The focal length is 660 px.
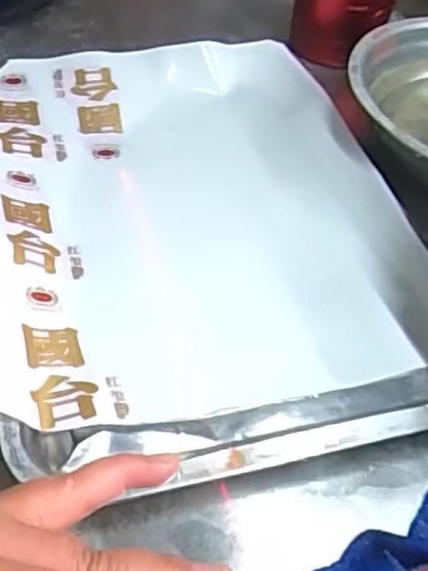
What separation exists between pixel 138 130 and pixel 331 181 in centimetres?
14.5

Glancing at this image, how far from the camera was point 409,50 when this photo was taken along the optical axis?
0.518 m

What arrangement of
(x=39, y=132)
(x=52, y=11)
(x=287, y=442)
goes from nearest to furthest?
(x=287, y=442) → (x=39, y=132) → (x=52, y=11)

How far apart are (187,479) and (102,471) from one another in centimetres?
5.9

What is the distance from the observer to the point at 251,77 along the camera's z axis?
1.678 feet

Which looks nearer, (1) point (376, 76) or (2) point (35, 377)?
(2) point (35, 377)

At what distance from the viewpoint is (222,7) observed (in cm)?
62.5

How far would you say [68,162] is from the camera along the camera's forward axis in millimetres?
445

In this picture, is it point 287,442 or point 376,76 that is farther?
point 376,76

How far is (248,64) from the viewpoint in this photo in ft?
1.709

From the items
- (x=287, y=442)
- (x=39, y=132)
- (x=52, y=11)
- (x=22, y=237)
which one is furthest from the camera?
(x=52, y=11)

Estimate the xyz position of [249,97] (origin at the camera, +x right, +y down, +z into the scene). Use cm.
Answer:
(2.7, -14.3, 49.8)

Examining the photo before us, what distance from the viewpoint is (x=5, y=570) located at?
7.62 inches

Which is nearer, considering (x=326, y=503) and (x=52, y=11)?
(x=326, y=503)

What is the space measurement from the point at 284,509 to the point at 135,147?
0.876 ft

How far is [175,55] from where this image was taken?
0.508m

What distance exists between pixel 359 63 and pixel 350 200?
10.8cm

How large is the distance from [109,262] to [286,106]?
192 mm

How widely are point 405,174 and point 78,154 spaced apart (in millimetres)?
218

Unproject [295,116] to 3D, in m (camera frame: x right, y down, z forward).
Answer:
(0.059, -0.124, 0.481)

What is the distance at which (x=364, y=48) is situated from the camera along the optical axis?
479 millimetres

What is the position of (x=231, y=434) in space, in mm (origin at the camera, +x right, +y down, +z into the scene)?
(8, 72, 324)

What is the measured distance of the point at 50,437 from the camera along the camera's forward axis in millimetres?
305
